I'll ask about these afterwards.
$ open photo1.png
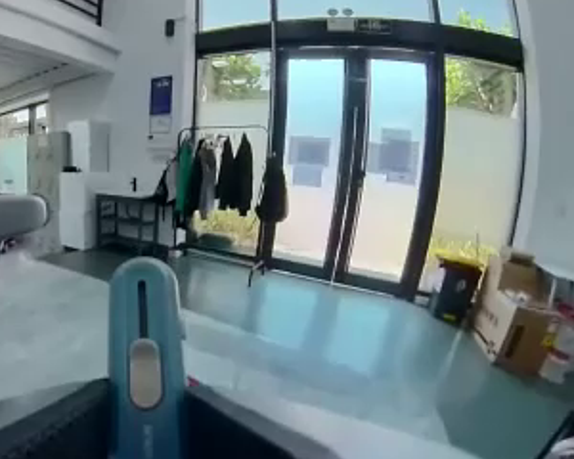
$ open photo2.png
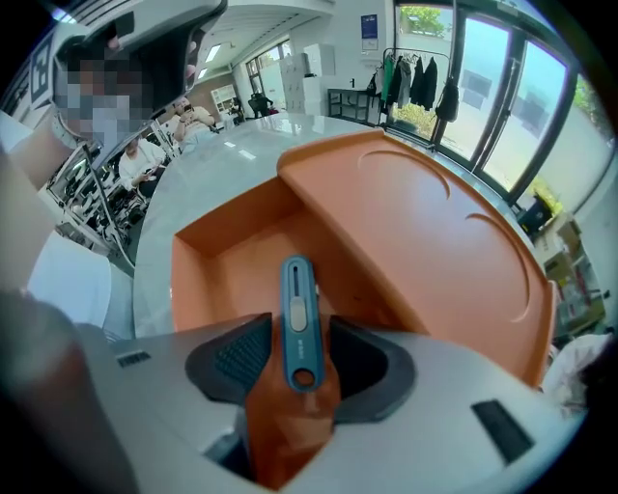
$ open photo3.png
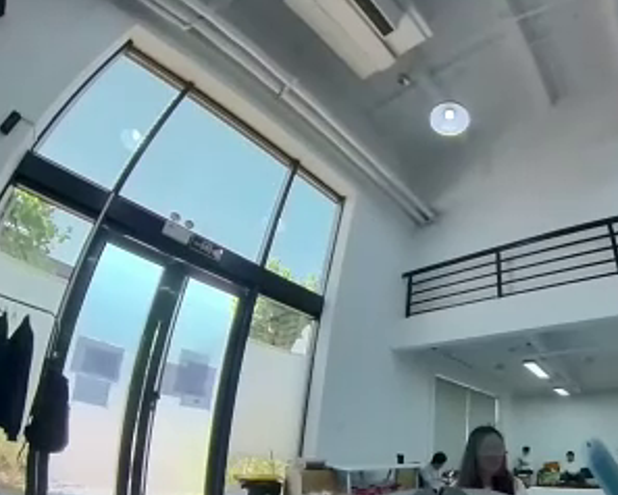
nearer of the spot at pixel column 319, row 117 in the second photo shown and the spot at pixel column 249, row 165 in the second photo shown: spot at pixel column 249, row 165 in the second photo shown
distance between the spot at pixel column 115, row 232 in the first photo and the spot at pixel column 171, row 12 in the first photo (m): 2.77
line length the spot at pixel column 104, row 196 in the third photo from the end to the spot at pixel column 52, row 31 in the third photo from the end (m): 1.92
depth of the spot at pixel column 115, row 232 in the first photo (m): 3.17
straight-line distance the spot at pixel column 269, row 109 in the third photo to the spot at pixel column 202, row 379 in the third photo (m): 3.14
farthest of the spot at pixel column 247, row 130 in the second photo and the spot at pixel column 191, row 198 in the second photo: spot at pixel column 247, row 130 in the second photo
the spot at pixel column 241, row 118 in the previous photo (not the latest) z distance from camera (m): 3.79
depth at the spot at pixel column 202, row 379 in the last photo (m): 2.99
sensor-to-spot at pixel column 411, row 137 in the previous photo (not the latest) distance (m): 1.88
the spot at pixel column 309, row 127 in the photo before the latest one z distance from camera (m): 0.39
